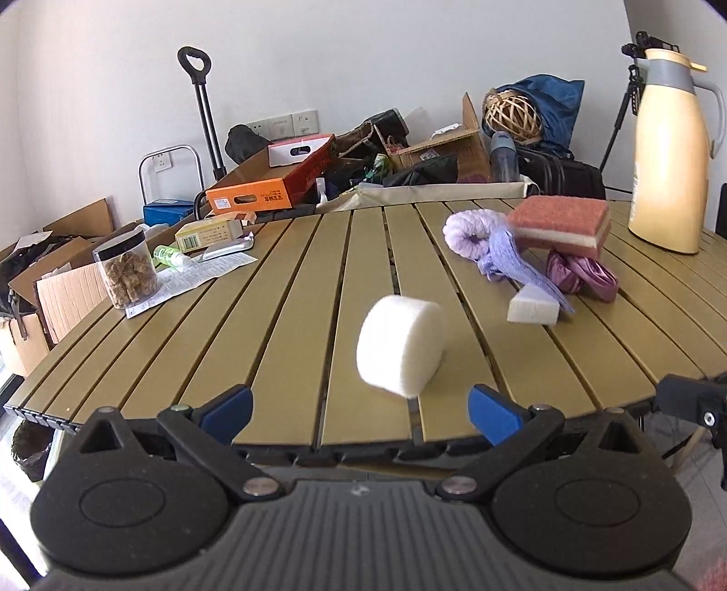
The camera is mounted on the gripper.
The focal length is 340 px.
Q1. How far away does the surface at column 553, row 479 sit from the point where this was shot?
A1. 2.2 inches.

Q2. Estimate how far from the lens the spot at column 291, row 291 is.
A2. 14.7 inches.

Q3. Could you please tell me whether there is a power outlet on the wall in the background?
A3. Yes, there are power outlets on the wall.

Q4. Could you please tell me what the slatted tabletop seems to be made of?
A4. Wooden planks

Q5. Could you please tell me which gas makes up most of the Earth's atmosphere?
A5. Nitrogen

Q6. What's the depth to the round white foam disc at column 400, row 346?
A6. 7.4 inches.

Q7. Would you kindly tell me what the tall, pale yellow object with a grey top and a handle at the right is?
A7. It looks like an insulated jug or flask.

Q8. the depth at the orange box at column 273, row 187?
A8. 26.7 inches.

